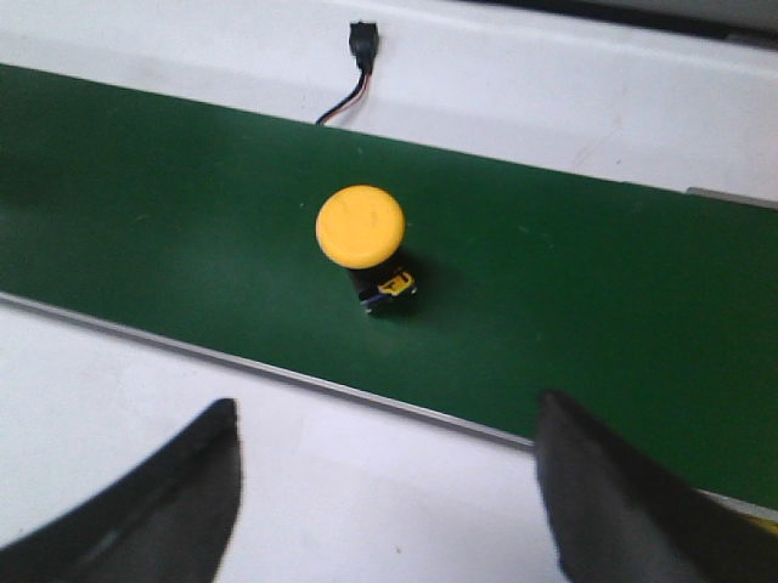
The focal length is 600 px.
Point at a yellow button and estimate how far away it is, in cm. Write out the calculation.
Position in the image: (360, 224)
Endpoints: (329, 257), (390, 196)
Apparent span = √((390 - 329)² + (257 - 196)²) = 86 px
Physical span ≈ 3.6 cm
Distance from the camera = focal length · physical span / apparent span = 600 · 3.6 / 86 = 25.1 cm
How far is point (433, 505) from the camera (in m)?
0.35
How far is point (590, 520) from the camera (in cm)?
10.0
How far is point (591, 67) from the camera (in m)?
0.43
